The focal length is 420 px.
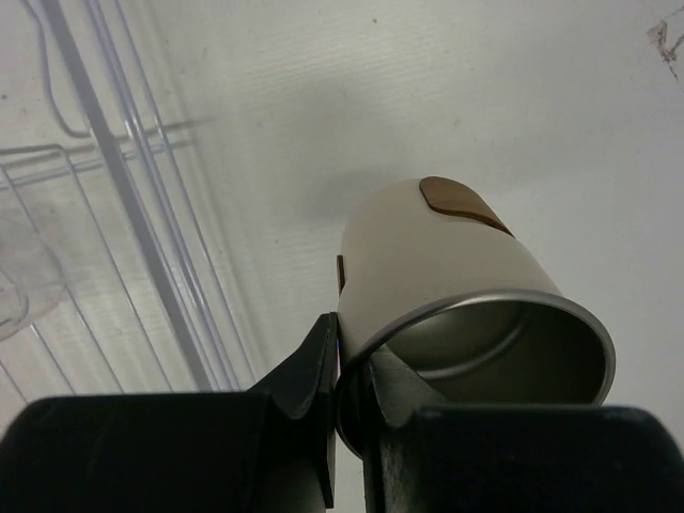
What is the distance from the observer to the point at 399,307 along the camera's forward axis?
0.347 ft

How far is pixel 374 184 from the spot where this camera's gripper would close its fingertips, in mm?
120

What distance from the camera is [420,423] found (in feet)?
0.109

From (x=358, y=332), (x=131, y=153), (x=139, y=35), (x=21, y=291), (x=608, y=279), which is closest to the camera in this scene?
(x=358, y=332)

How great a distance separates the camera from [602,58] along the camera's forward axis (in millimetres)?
233

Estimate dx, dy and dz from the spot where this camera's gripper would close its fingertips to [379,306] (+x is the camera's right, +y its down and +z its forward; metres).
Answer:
(0.009, -0.007, -0.038)

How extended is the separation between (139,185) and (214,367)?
0.128 metres

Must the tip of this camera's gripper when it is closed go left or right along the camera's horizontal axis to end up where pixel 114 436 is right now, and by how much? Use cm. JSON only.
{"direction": "left", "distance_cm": 1.7}

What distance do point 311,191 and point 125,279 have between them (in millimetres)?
129

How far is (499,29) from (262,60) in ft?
0.422

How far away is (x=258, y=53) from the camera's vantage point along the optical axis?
0.723 ft

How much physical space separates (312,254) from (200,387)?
127 millimetres

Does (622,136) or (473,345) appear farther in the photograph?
(622,136)

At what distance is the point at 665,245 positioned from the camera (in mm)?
277

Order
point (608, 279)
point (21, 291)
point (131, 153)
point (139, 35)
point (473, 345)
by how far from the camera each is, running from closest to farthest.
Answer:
1. point (473, 345)
2. point (139, 35)
3. point (131, 153)
4. point (21, 291)
5. point (608, 279)

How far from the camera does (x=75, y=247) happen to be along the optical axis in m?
0.252

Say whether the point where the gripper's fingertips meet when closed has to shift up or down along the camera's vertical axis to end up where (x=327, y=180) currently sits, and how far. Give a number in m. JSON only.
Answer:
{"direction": "up", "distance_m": 0.066}

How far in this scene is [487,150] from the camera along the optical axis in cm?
24.7

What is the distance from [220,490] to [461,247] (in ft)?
0.325

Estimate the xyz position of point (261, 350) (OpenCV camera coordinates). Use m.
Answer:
(-0.060, 0.059, 0.285)

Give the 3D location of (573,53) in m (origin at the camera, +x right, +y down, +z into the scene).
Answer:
(0.124, -0.116, 0.231)

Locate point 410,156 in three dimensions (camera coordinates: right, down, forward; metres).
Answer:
(0.035, -0.062, 0.245)

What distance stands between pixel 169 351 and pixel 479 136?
240 mm

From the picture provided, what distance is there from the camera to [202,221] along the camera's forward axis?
25.1cm

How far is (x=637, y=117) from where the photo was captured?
24.7cm

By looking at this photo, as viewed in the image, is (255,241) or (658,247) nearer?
(255,241)

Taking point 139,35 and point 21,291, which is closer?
point 139,35
